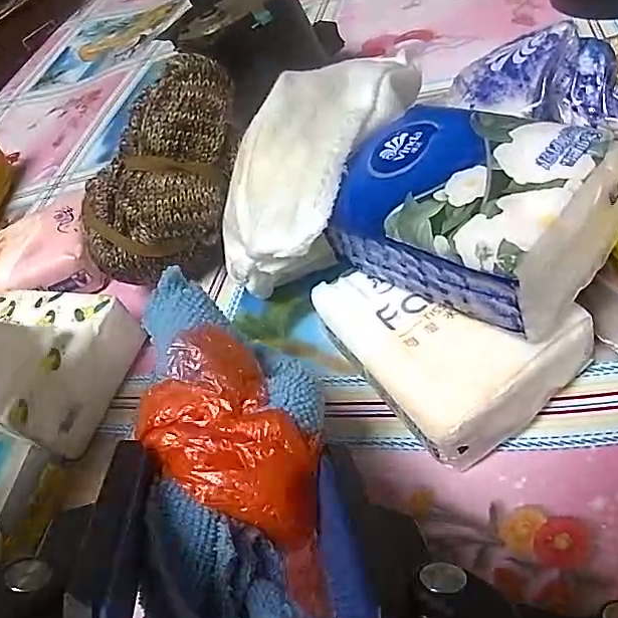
Pushing the pink tissue pack @ x=37, y=249 leftward: does that bring it nearer the image centre?
No
Between saying the pink tissue pack @ x=37, y=249 is on the photo's right and saying it is on the photo's left, which is accurate, the first or the second?
The second
